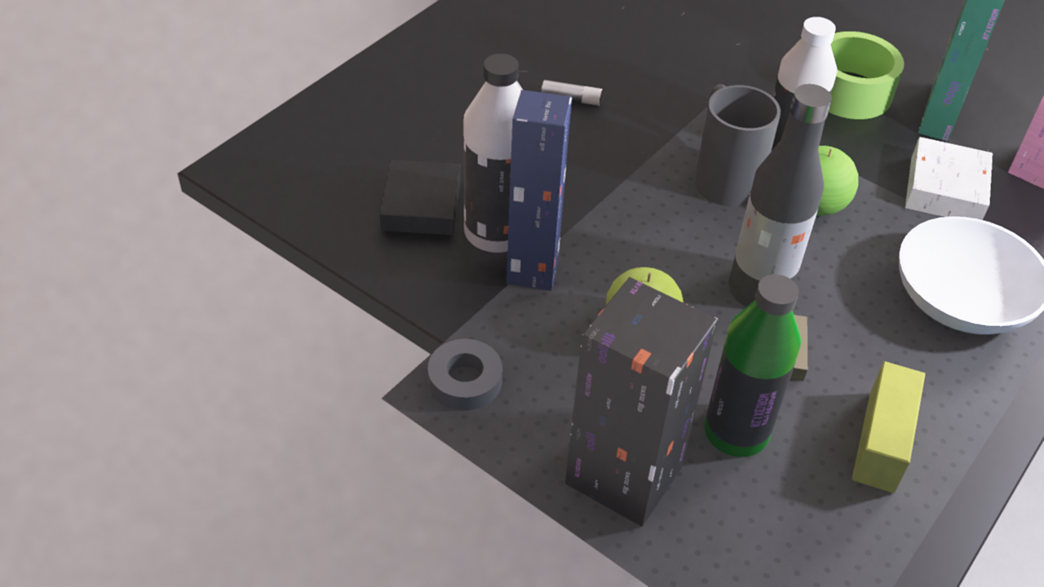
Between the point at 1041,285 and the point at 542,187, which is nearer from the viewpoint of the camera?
the point at 542,187

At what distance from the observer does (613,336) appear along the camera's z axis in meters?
0.811

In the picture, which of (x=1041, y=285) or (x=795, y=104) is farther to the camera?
(x=1041, y=285)

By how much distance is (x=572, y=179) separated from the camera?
1.202 meters

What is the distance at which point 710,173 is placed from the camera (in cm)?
116.5

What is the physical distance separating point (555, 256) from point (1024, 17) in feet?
2.455

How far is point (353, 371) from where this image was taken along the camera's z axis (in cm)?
203.1

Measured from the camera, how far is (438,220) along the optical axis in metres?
1.127

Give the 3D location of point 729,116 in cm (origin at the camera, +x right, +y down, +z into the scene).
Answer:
(21.1, -18.0, 118.0)

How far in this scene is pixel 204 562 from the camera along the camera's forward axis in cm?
177.5

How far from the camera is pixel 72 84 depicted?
2.535 meters

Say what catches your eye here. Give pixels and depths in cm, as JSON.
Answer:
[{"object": "bowl", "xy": [972, 275], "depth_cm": 112.3}]

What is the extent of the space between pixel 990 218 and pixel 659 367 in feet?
1.844

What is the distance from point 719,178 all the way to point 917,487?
36.3cm

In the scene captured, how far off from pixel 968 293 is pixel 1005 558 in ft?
2.939

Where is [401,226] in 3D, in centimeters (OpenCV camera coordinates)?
(-11.8, -6.6, 113.6)

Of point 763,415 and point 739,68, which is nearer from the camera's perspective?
point 763,415

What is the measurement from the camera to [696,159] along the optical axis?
4.035ft
